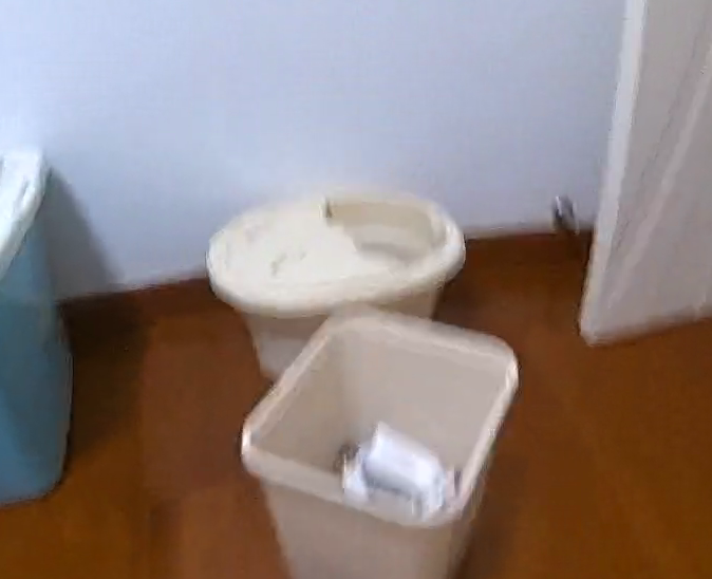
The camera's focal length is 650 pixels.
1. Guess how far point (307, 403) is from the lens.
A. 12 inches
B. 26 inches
B. 26 inches
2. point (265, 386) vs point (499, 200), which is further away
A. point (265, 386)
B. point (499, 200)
B. point (499, 200)
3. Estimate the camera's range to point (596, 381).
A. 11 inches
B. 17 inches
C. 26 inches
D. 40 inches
D. 40 inches
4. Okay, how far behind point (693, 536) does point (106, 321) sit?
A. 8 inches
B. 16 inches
B. 16 inches
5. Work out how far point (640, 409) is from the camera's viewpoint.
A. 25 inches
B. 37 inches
B. 37 inches
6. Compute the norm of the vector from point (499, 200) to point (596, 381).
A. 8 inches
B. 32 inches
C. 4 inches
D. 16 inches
D. 16 inches
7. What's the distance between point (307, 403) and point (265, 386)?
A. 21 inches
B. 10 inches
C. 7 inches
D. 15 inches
D. 15 inches
